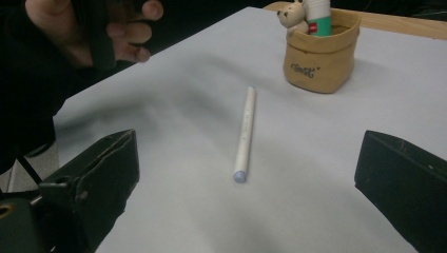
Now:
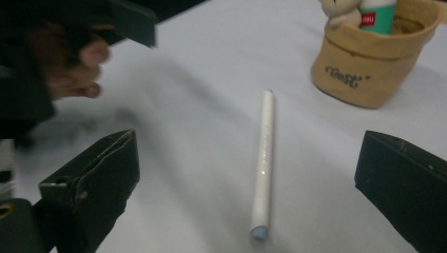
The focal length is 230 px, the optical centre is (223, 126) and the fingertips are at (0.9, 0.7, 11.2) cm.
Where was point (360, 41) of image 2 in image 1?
[306, 42]
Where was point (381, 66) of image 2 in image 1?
[325, 59]
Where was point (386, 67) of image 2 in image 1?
[328, 59]
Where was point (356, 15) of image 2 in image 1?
[304, 25]
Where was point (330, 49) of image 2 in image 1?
[291, 50]
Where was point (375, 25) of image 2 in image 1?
[318, 31]
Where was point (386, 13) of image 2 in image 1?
[324, 22]
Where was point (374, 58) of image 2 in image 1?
[319, 53]
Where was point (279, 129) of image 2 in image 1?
[259, 113]
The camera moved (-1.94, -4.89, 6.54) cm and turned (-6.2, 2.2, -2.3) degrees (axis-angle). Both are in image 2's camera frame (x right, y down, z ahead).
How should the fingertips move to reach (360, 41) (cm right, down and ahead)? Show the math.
In image 1: (306, 42)
Lens distortion: small
Without the rotation = (306, 42) rotated by (6.2, -2.2, 2.3) degrees = (304, 17)
Disparity in x = 304 - 360 = -56 px
Pixels from centre = 304 - 223 = 81 px
Depth = (focal length * move right - pixels from centre * move ahead) / disparity = (230 * (-1.94) - 81 * 6.54) / (-56) = (-446.2 - 529.74) / (-56) = -975.94 / (-56) = 17.4 cm
Right of the camera ~ 10.5 cm
Down from the camera ~ -6.5 cm
Offset = (right, down, depth) - fingertips = (10.5, -6.5, 17.4) - (0.9, 0.7, 11.2) = (9.6, -7.2, 6.2) cm
Would closing now pinch that exact spot? no
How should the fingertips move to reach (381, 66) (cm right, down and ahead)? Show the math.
In image 1: (325, 59)
Lens distortion: small
Without the rotation = (325, 59) rotated by (6.2, -2.2, 2.3) degrees = (321, 37)
Disparity in x = 321 - 381 = -60 px
Pixels from centre = 321 - 223 = 98 px
Depth = (focal length * move right - pixels from centre * move ahead) / disparity = (230 * (-1.94) - 98 * 6.54) / (-60) = (-446.2 - 640.92) / (-60) = -1087.12 / (-60) = 18.1 cm
Right of the camera = (x - centre x) * depth / focal length = (381 - 223) * 18.1 / 230 = 12.4 cm
Down from the camera = (y - centre y) * depth / focal length = (66 - 126) * 18.1 / 230 = -4.7 cm
Offset = (right, down, depth) - fingertips = (12.4, -4.7, 18.1) - (0.9, 0.7, 11.2) = (11.5, -5.4, 6.9) cm
Would closing now pinch that exact spot? no
